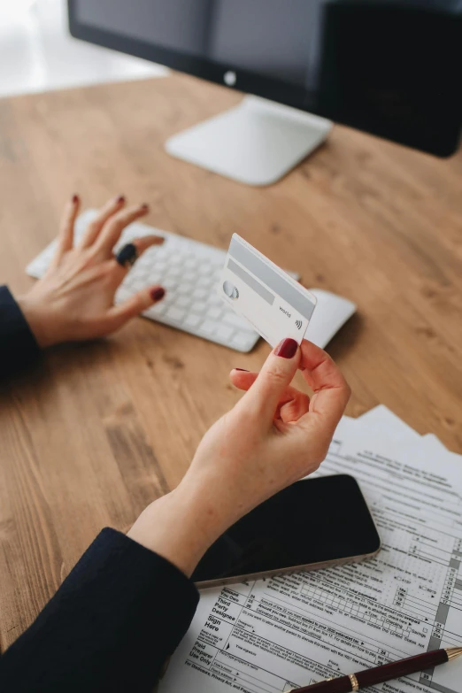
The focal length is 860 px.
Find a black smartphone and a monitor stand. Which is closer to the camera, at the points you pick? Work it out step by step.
Black smartphone: pixel (295, 533), depth ~ 67.8 cm
Monitor stand: pixel (252, 142), depth ~ 110.5 cm
Comparison: 67.8 < 110.5
Closer: black smartphone
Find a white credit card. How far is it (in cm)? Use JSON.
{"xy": [265, 294], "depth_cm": 66.0}
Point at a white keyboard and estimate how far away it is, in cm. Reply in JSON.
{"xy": [180, 284], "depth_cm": 88.8}
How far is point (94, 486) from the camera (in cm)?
72.1
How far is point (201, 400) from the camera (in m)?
0.788
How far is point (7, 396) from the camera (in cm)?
78.7
